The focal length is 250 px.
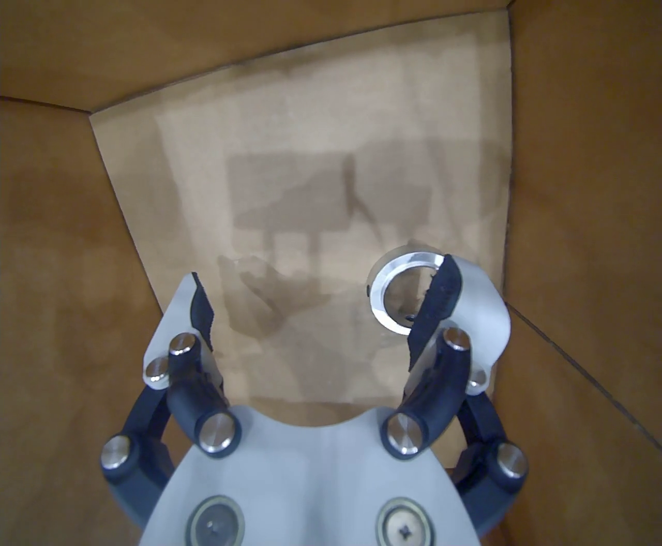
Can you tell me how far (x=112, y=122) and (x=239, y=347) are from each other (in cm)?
15.5

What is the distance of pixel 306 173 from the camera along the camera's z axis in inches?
4.98

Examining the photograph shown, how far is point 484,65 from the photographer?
10.0 centimetres

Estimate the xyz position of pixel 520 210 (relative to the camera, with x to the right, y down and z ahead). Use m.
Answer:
(0.094, -0.025, 0.110)

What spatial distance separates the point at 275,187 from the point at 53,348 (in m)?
0.134

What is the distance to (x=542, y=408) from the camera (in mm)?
103

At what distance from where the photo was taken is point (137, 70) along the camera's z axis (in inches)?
4.16

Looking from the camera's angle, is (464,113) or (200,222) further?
(200,222)

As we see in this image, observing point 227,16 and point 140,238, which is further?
point 140,238

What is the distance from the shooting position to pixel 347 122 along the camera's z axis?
11.6 centimetres

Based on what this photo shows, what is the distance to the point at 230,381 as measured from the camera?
182 millimetres

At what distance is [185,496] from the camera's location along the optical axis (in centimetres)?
5.2

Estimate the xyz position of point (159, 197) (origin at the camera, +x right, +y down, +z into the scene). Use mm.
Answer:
(-94, -39, 142)

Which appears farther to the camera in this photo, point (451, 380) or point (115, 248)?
point (115, 248)

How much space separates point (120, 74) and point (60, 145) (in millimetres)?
55

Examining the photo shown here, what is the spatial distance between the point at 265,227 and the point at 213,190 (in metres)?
0.035

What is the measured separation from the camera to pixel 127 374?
147 millimetres

